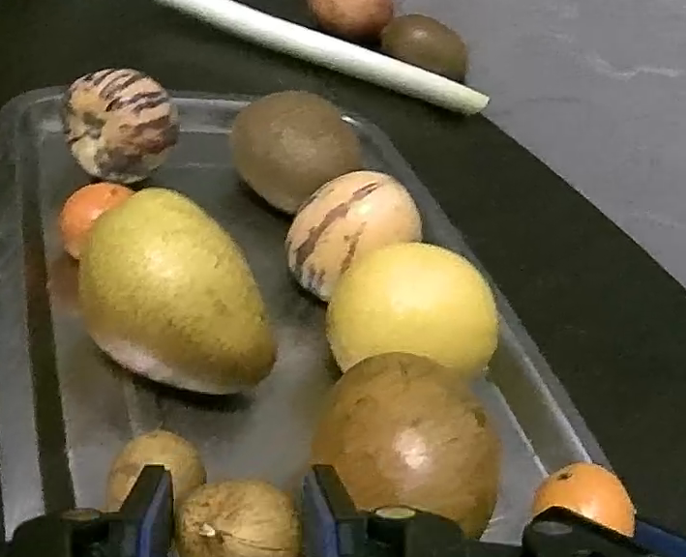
[request] Which one is deeper in the image, the white leek stalk at pixel (318, 43) or the small tan walnut-like fruit at pixel (236, 531)? Tell me briefly.
[reply] The white leek stalk is deeper.
[request] I need the actual distance from the brown kiwi at pixel (425, 45) to the green pear at pixel (168, 304), not the on-screen one. Answer in centimetres. Tell me briefly.
[reply] Straight line: 33.8 cm.
[request] How far is the brown round fruit at pixel (410, 449) to the spot at pixel (262, 367), in centimetres? Tell me briefly.
[reply] Roughly 6.0 cm.
